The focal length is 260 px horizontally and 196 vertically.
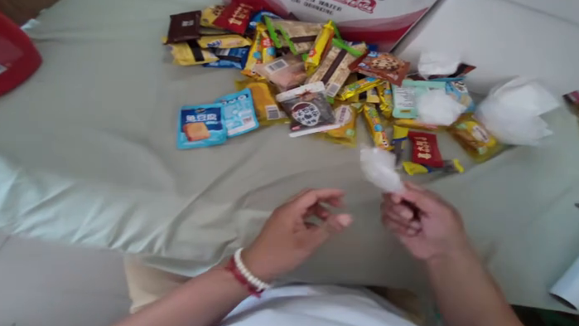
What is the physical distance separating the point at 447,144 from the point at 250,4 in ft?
1.593

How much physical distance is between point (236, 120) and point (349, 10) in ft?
0.992

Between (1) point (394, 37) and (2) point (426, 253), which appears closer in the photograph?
(2) point (426, 253)

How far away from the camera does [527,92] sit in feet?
1.364

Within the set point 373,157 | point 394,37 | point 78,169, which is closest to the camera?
point 373,157

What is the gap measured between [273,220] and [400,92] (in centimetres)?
34.5

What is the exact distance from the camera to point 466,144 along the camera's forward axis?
457 mm

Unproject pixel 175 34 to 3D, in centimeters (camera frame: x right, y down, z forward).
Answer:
(-18.3, -27.2, 40.3)

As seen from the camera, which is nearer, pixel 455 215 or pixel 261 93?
pixel 455 215

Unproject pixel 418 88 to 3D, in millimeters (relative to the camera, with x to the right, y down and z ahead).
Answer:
(228, -172, 423)

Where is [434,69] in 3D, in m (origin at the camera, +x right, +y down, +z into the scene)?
(0.258, -0.219, 0.418)

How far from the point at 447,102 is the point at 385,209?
0.271m

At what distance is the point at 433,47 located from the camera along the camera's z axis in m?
0.388

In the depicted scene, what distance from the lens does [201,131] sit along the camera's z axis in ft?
1.308

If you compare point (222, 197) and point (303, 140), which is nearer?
point (222, 197)

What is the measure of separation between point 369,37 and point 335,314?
0.529 meters

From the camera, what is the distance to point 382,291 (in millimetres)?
479

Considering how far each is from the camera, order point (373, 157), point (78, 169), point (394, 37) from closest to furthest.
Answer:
point (373, 157) < point (78, 169) < point (394, 37)

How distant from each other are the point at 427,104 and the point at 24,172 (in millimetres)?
586

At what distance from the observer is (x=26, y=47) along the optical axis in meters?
0.350

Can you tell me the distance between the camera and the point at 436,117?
0.416 metres

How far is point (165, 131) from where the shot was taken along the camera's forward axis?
40.0 cm

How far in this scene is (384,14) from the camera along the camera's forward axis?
0.372m
